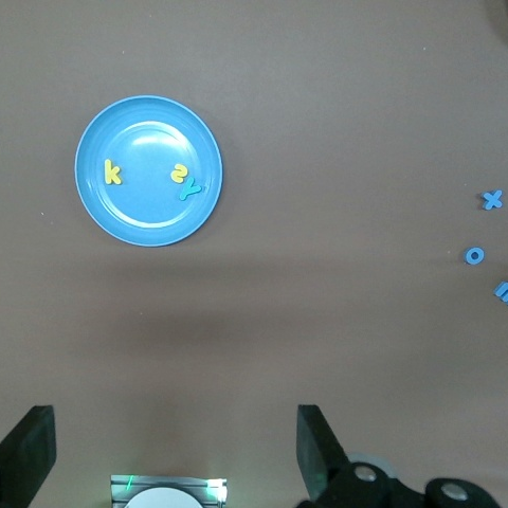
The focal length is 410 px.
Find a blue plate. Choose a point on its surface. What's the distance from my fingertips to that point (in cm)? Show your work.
Where the fingertips would meet: pixel (177, 413), depth ≈ 16.4 cm
Blue plate: pixel (147, 158), depth ≈ 56.1 cm
Forward = object depth - fingertip depth = 56.1 - 16.4 = 39.7 cm
Right of the fingertips ≈ -6.6 cm
Down from the fingertips ≈ -20.0 cm
Total distance = √(forward² + right² + down²) = √(39.7² + (-6.6)² + (-20.0)²) = 44.9 cm
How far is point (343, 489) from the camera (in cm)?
9.8
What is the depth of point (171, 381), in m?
0.64
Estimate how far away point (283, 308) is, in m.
0.61
